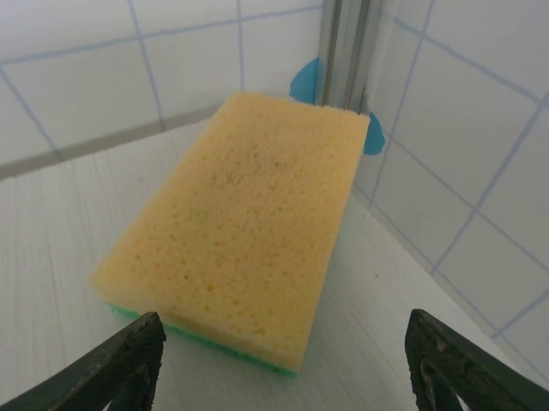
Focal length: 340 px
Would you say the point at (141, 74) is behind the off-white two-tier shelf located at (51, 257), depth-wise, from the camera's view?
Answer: yes
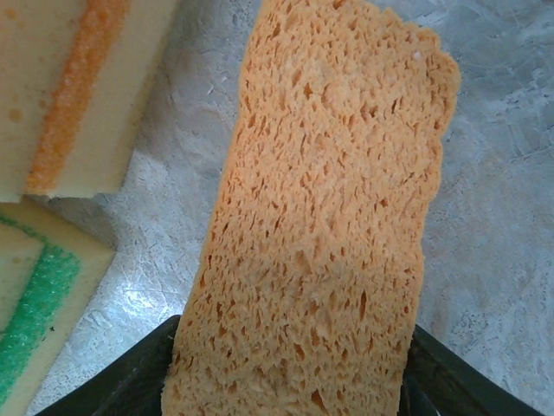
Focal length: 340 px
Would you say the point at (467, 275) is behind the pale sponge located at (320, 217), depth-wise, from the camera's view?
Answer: yes
